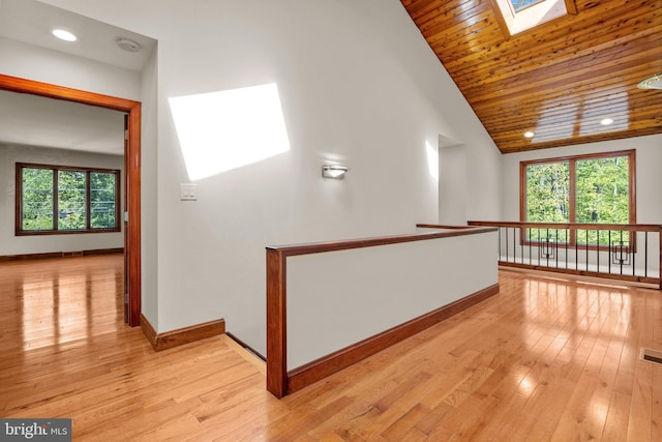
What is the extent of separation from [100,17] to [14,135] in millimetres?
5809

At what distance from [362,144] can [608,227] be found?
12.5 feet

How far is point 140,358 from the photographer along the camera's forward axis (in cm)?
228

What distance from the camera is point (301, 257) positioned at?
6.31 ft

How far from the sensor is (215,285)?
273cm

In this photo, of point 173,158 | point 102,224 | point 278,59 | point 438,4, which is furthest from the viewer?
point 102,224

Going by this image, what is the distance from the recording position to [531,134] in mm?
6332

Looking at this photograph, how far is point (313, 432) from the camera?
1.53m

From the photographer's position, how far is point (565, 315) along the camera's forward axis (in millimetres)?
3188

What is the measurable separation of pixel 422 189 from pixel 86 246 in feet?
26.0

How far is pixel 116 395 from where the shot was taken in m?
1.81

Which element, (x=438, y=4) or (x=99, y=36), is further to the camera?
(x=438, y=4)

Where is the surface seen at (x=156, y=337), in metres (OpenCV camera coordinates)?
(-1.32, 0.88, 2.39)

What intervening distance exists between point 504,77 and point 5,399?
6.66 m

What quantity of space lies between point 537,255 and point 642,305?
12.2 feet

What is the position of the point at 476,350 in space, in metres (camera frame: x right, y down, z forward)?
(1.11, 0.99, 2.42)

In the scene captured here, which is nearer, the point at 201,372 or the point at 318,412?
the point at 318,412

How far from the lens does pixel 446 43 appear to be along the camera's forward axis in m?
4.99

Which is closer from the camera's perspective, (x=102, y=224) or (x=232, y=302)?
(x=232, y=302)

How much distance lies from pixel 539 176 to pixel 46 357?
27.4 feet

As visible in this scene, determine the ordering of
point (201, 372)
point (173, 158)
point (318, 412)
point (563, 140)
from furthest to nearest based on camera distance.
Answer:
point (563, 140) > point (173, 158) > point (201, 372) > point (318, 412)

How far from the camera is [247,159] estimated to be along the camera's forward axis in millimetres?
2906

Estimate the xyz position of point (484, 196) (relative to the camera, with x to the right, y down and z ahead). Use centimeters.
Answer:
(321, -52, 662)
